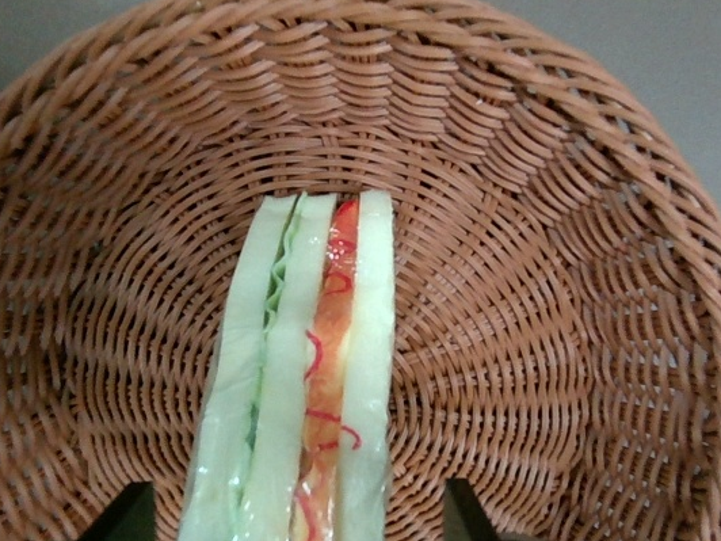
[INFO] estimated depth of the spot at (507, 355) (metres): 0.209
[INFO] the spot at (674, 400) distance from viewpoint (metres): 0.181
[INFO] the spot at (76, 102) depth value (metres): 0.165
[INFO] the spot at (428, 393) camera depth (metres): 0.211
[INFO] 3D distance between the spot at (507, 355) and the spot at (76, 102) (metres): 0.175
[INFO] the spot at (183, 151) camera distance (metres): 0.197
[INFO] the spot at (674, 400) / the spot at (428, 393) distance (metres): 0.089
